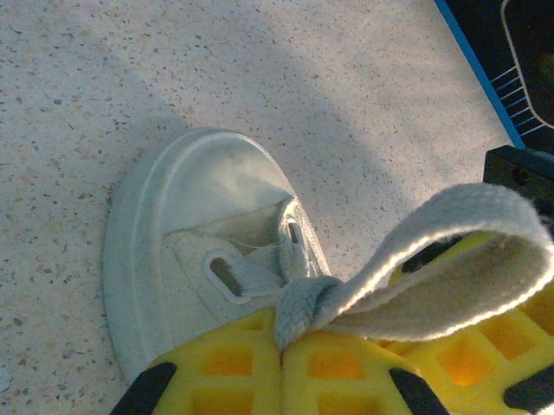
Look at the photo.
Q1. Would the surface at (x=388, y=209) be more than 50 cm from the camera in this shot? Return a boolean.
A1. false

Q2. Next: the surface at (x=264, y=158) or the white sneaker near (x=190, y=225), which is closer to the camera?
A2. white sneaker near (x=190, y=225)

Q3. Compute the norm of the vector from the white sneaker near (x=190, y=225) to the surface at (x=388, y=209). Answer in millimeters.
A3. 200

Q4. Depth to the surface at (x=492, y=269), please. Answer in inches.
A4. 2.5

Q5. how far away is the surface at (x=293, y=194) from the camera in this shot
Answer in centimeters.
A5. 16.5

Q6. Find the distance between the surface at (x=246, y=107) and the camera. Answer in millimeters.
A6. 237

